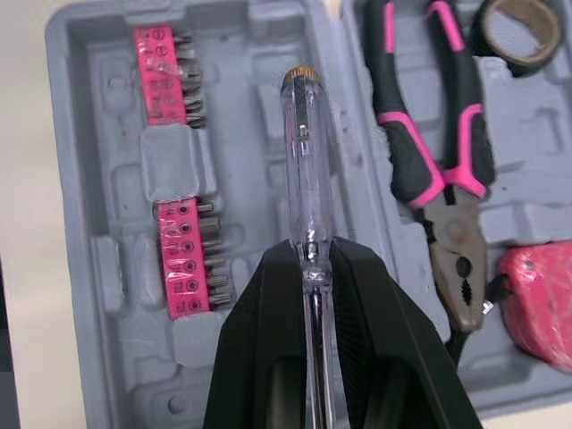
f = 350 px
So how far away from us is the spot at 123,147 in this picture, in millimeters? 155
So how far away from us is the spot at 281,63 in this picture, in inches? 6.4
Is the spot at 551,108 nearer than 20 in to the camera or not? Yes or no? yes
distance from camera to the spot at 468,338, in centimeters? 16.0
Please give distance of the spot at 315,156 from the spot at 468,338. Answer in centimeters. 12.0
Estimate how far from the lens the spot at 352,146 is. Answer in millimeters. 146
